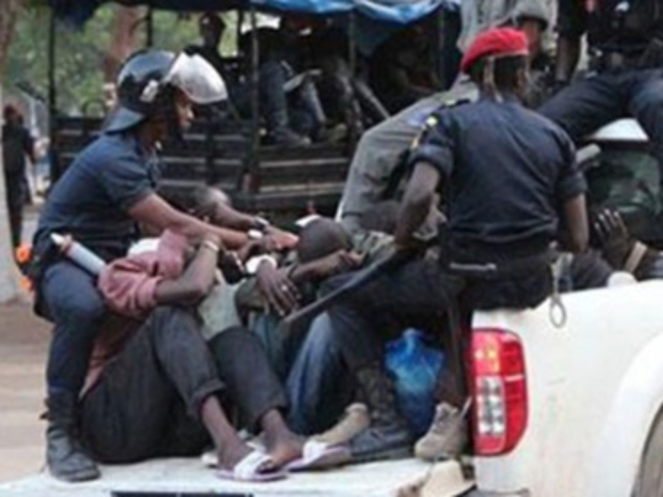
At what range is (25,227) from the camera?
34.2 meters

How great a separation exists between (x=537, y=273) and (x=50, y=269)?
1.72 meters

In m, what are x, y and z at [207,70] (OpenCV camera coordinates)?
(-0.42, -0.61, 7.06)

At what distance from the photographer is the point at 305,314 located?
6.80 metres

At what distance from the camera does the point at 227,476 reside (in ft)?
21.2

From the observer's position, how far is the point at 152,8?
1898 cm

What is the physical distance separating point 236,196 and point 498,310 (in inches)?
409

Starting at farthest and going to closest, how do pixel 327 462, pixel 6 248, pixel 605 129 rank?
pixel 6 248 > pixel 605 129 > pixel 327 462

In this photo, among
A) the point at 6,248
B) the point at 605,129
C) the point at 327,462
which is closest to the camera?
the point at 327,462

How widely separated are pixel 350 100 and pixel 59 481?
11519mm

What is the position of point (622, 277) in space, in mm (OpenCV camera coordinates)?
(1013, 99, 7198)

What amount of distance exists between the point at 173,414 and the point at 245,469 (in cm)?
56

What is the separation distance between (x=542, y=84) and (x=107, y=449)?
8.92 ft

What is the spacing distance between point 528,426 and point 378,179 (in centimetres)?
220

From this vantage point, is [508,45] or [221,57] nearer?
[508,45]

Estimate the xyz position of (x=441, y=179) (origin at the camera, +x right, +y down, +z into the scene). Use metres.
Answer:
(0.35, -0.22, 6.66)

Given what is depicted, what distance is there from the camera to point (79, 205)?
7.20m

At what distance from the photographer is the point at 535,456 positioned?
627 cm

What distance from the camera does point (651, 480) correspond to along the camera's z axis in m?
6.69

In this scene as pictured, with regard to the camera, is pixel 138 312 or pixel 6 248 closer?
pixel 138 312

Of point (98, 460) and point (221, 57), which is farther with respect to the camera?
point (221, 57)

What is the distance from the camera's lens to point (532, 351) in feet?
20.6

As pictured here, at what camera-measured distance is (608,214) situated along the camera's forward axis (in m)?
7.44
